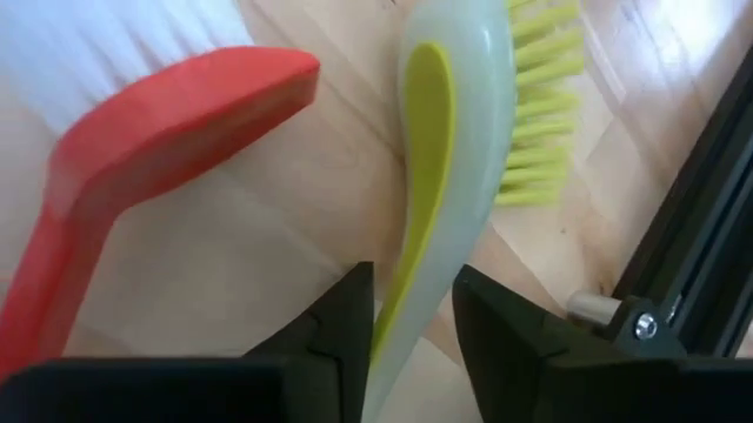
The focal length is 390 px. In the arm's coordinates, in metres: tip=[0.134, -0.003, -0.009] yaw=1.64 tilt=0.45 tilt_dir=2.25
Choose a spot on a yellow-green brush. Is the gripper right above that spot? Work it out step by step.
Yellow-green brush: pixel (441, 176)
Going straight down, the gripper lands at: (414, 277)
Gap right in the image ≈ -0.003 m
Gap up in the image ≈ 0.029 m
Image right, in the arm's axes = (cos(yaw), sin(yaw)) = (cos(1.64), sin(1.64)) = (-0.069, 0.998)
Image up, in the arm's axes = (-sin(yaw), cos(yaw)) = (-0.998, -0.069)
Move = gap right · image right + gap up · image up = -0.003 · (-0.069, 0.998) + 0.029 · (-0.998, -0.069) = (-0.029, -0.005) m
New position = tip + move = (0.134, -0.003) + (-0.029, -0.005) = (0.105, -0.008) m
Distance to move = √((-0.029)² + (-0.005)²) = 0.029 m
Lined up (within 0.02 m)? 0.029 ≥ 0.02, so no
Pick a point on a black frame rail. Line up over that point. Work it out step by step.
Black frame rail: pixel (694, 223)
Going straight down, the gripper lands at: (414, 277)
Gap right in the image ≈ 0.137 m
Gap up in the image ≈ 0.009 m
Image right, in the arm's axes = (cos(yaw), sin(yaw)) = (cos(1.64), sin(1.64)) = (-0.069, 0.998)
Image up, in the arm's axes = (-sin(yaw), cos(yaw)) = (-0.998, -0.069)
Move = gap right · image right + gap up · image up = 0.137 · (-0.069, 0.998) + 0.009 · (-0.998, -0.069) = (-0.018, 0.136) m
New position = tip + move = (0.134, -0.003) + (-0.018, 0.136) = (0.116, 0.133) m
Distance to move = √((-0.018)² + 0.136²) = 0.137 m
Lined up to begin with (within 0.02 m)? 0.137 ≥ 0.02, so no
